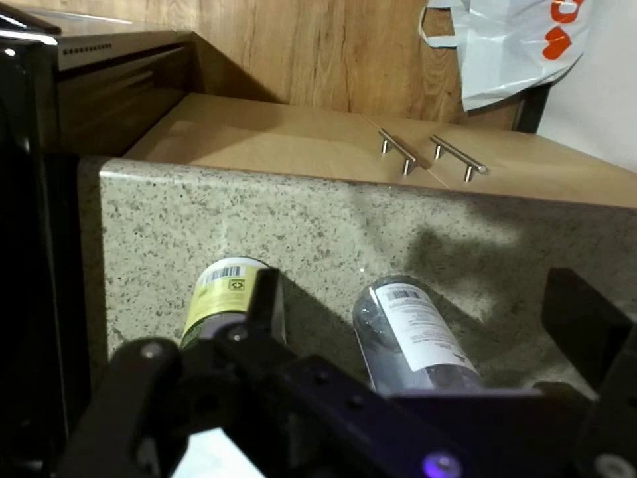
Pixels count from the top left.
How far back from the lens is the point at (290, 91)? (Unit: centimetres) About 123.4 centimetres.
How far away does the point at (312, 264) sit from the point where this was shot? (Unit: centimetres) About 47.8 centimetres.
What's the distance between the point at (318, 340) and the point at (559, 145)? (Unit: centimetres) About 90.5 centimetres.
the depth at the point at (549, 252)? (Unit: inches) About 19.9 inches.
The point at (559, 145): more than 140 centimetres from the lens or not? No.
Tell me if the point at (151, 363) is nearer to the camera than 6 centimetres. No.
